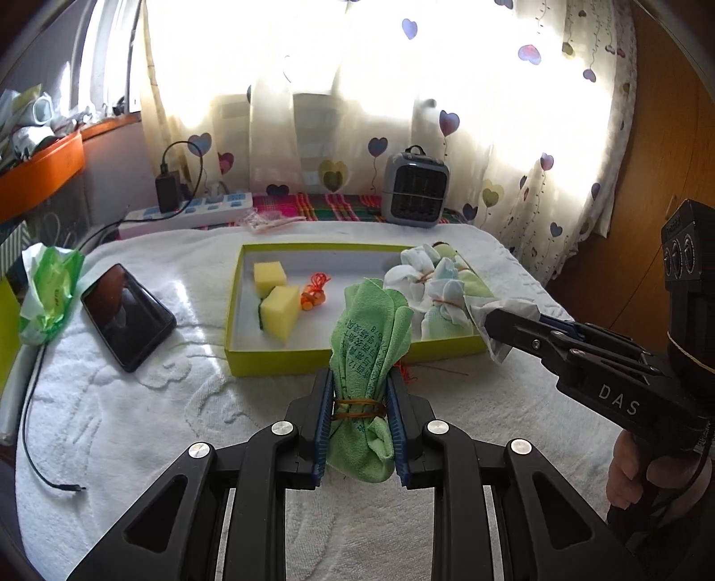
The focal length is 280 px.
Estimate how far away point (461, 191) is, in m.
0.59
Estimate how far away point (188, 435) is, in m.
0.16
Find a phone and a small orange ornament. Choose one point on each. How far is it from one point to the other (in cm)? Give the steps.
Phone: at (130, 319), depth: about 20.7 cm
Small orange ornament: at (313, 295), depth: about 26.3 cm
Difference across the image: about 18.7 cm
Depth difference = 26.3 - 20.7 = 5.6 cm
Distance = sqrt(difference across the image^2 + depth difference^2) = sqrt(18.7^2 + 5.6^2) = 19.5 cm
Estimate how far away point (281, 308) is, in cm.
22.3
